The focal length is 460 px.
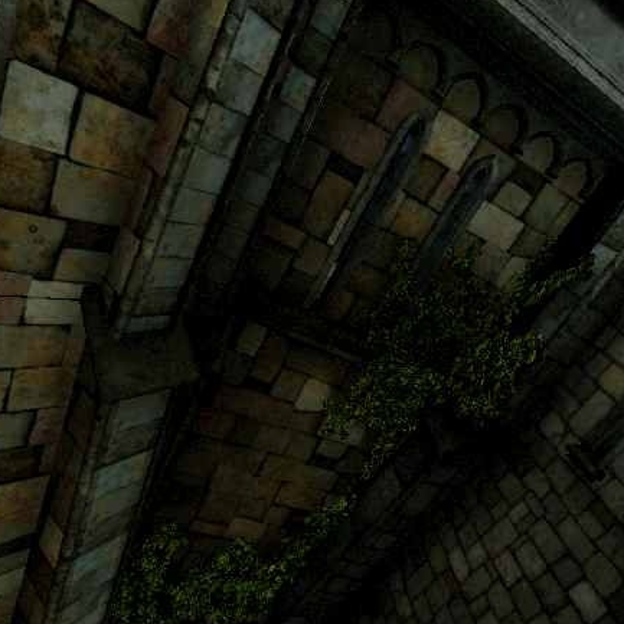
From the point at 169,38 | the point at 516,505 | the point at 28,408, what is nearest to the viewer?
the point at 169,38

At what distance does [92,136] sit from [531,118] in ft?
14.3

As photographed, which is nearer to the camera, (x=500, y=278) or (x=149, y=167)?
(x=149, y=167)

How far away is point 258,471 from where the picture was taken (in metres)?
6.60

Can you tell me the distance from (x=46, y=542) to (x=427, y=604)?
15.5 ft

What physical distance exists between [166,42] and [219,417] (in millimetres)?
4306

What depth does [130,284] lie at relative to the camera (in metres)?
3.72

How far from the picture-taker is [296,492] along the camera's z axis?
6.87 m

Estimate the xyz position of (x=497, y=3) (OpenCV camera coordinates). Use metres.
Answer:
(1.68, -2.74, 4.44)

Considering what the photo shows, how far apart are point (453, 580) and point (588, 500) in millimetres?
2084

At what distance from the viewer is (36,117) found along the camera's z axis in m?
3.01

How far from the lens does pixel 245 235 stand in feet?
16.1

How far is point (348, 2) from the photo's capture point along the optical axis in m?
4.19

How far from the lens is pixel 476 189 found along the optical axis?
5.54m

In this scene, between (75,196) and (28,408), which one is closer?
(75,196)

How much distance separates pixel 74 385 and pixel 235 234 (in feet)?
6.95

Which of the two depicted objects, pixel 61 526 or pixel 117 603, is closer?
pixel 61 526

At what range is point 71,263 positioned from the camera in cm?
366

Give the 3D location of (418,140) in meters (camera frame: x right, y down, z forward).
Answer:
(1.16, -1.82, 5.18)

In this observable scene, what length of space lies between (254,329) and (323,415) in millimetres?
1673

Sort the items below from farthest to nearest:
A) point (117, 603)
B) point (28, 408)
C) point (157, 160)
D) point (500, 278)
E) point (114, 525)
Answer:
point (117, 603), point (500, 278), point (114, 525), point (28, 408), point (157, 160)

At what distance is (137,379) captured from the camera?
13.0 ft

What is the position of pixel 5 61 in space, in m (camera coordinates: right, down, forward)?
(-1.67, -1.34, 2.74)
